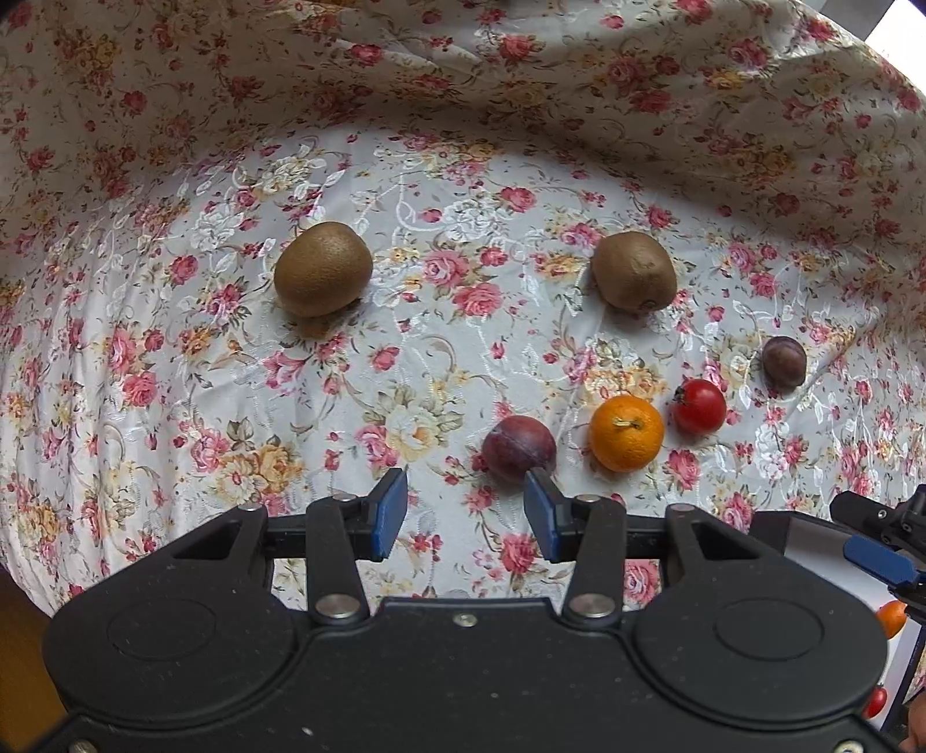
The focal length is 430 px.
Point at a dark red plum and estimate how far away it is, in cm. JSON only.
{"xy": [517, 446], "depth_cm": 21.1}
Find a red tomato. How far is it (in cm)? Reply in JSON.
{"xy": [699, 407], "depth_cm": 23.2}
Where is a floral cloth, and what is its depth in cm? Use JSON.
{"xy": [440, 192], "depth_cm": 28.3}
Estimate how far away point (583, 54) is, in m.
0.222
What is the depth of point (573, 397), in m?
0.245
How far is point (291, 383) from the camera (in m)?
0.238
